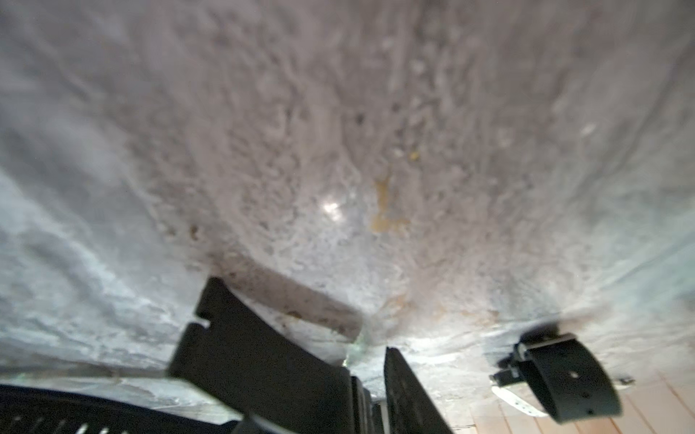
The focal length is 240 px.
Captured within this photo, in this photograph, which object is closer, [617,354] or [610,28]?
[610,28]

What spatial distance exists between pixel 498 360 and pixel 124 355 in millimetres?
180

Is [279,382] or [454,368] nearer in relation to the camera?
[279,382]

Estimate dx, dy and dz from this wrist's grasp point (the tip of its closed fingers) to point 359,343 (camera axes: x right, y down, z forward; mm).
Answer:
(7, -4, 3)

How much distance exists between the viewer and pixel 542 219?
0.175ft

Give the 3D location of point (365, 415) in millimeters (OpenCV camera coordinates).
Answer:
(9, 68, 91)

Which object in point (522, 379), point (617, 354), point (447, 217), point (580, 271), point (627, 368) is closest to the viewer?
point (447, 217)

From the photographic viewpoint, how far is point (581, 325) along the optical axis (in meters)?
0.111

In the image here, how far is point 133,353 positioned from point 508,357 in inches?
7.08

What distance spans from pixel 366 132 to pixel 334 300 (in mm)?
49

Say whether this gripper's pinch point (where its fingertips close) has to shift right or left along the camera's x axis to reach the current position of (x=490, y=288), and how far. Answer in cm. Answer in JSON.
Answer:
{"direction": "right", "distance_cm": 4.6}

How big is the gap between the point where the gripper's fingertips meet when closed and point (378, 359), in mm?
30

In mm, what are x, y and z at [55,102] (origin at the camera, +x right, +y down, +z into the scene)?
(-35, -14, 30)

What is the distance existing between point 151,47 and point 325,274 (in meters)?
0.049

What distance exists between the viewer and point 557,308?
93 mm

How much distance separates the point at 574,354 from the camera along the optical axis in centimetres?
9.8

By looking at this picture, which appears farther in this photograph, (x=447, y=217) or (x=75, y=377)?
(x=75, y=377)

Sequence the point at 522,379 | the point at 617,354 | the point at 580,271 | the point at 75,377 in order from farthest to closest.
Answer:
the point at 617,354, the point at 522,379, the point at 75,377, the point at 580,271

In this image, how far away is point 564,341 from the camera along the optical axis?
10.4 cm

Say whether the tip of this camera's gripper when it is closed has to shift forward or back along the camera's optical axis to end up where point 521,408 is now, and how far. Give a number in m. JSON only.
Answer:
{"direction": "forward", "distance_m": 0.105}

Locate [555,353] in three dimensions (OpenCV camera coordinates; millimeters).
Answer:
(89, 51, 101)

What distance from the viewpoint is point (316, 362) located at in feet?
0.263

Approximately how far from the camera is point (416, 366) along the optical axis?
0.133 meters

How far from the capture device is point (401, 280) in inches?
2.62

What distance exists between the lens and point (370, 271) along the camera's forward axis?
0.062 m

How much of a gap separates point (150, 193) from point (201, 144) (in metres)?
0.013
